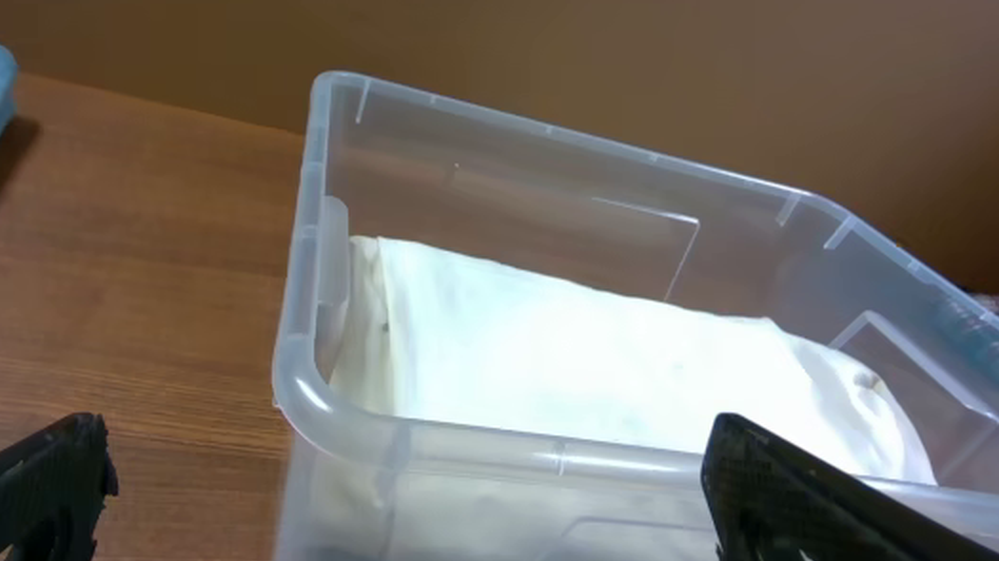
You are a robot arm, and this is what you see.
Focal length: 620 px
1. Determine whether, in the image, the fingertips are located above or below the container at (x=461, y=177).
below
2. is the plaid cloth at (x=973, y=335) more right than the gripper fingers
yep
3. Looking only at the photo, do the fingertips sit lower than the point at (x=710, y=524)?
nope
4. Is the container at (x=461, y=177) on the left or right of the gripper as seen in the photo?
right
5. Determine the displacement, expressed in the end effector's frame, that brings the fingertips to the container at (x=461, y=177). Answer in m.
right by 0.031 metres; down by 0.078 metres; forward by 0.308 metres
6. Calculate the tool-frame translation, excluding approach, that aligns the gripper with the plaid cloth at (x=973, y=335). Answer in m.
right by 0.313 metres; down by 0.133 metres
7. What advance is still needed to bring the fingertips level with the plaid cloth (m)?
0.210 metres
